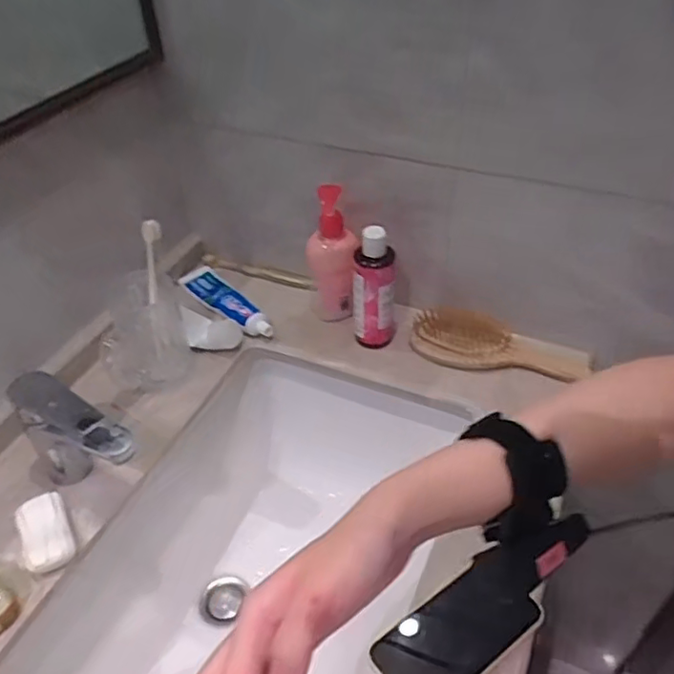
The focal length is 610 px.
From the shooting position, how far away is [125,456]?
22.76 inches

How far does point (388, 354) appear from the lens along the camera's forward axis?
79.2 cm

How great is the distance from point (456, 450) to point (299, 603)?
0.12 meters

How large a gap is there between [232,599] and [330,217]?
1.594ft

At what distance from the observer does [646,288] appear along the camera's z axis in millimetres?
682

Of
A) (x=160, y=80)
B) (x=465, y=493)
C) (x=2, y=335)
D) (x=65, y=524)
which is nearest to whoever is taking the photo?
(x=465, y=493)

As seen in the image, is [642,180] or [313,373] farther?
[313,373]

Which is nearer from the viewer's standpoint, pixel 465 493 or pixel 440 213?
pixel 465 493

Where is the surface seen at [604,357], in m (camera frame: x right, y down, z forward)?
(0.333, 0.026, 0.765)

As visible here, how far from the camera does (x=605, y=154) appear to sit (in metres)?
0.61

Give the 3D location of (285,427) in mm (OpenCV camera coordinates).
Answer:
(-70, 123, 838)

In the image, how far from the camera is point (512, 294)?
765mm

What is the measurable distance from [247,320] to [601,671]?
111.0 cm

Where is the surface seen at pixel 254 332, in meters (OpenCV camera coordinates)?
(-0.110, -0.006, 0.815)

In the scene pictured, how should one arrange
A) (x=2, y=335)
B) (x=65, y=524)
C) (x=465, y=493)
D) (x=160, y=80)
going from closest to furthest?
(x=465, y=493) < (x=65, y=524) < (x=2, y=335) < (x=160, y=80)

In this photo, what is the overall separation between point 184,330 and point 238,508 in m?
0.25

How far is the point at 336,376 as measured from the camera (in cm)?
79.8

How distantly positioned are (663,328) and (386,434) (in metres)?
0.36

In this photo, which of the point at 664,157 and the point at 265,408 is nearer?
the point at 664,157

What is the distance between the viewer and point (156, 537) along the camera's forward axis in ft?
2.59

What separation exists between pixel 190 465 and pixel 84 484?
0.18 metres

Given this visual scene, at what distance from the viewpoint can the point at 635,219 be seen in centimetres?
63.2

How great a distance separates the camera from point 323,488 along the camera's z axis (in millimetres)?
838
